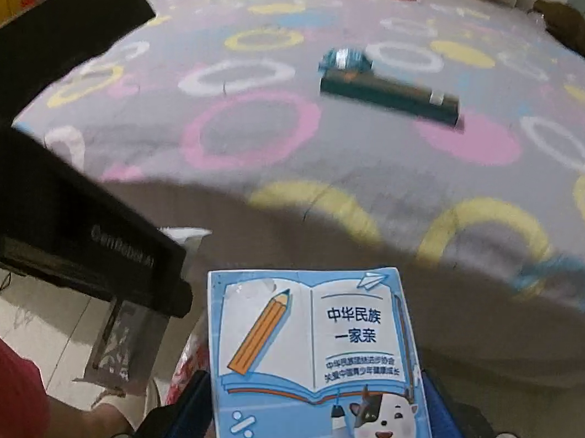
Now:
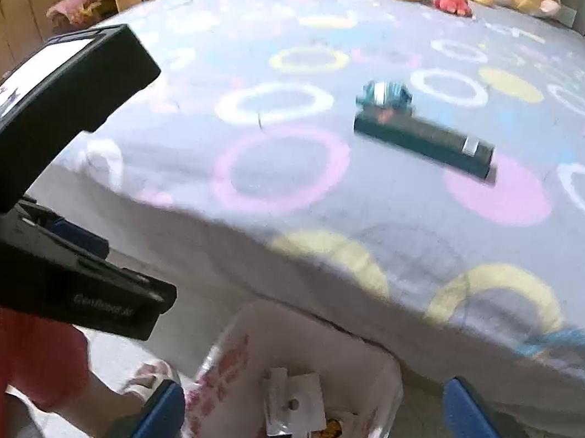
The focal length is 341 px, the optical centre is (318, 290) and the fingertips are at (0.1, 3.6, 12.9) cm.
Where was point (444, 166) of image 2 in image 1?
[413, 117]
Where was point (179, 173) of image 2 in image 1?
[145, 146]
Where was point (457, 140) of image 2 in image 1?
[423, 93]
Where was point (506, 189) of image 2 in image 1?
[475, 135]
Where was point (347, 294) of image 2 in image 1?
[334, 243]
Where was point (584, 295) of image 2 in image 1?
[567, 224]
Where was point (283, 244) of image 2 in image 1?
[264, 195]
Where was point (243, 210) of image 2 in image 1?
[217, 169]
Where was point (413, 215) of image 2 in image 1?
[390, 160]
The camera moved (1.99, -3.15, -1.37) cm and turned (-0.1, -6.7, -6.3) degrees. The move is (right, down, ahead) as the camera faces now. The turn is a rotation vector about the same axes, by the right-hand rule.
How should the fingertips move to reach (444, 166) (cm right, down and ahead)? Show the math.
In image 1: (413, 117)
Lens distortion: too large to triangulate
Estimated depth ≈ 24.7 cm
Right of the camera ≈ 10.1 cm
Down from the camera ≈ -9.9 cm
From the fingertips = (right, down, depth) - fingertips = (10.1, -9.9, 24.7) - (0.1, 3.6, 12.9) = (10.0, -13.5, 11.8) cm
Is that point where the fingertips would close? no
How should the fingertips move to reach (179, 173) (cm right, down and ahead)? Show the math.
In image 1: (145, 146)
Lens distortion: too large to triangulate
Estimated depth ≈ 25.6 cm
Right of the camera ≈ -11.6 cm
Down from the camera ≈ -9.8 cm
From the fingertips = (right, down, depth) - fingertips = (-11.6, -9.8, 25.6) - (0.1, 3.6, 12.9) = (-11.7, -13.4, 12.7) cm
Is that point where the fingertips would close? no
